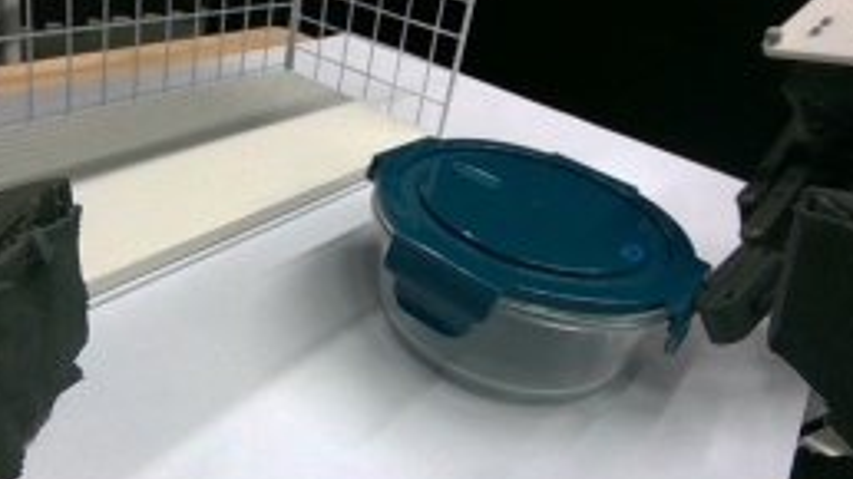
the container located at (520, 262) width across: 13.2cm
